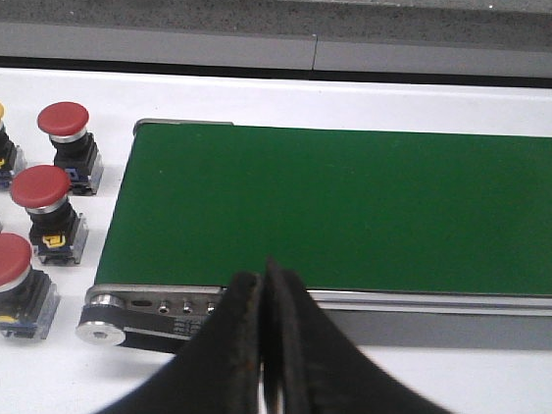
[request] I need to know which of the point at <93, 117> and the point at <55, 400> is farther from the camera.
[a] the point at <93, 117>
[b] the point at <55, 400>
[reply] a
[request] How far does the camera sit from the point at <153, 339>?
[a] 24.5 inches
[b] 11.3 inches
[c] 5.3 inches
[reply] b
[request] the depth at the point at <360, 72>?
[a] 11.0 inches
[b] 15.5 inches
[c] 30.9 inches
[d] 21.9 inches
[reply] d
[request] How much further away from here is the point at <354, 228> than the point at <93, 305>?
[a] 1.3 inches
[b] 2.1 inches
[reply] b
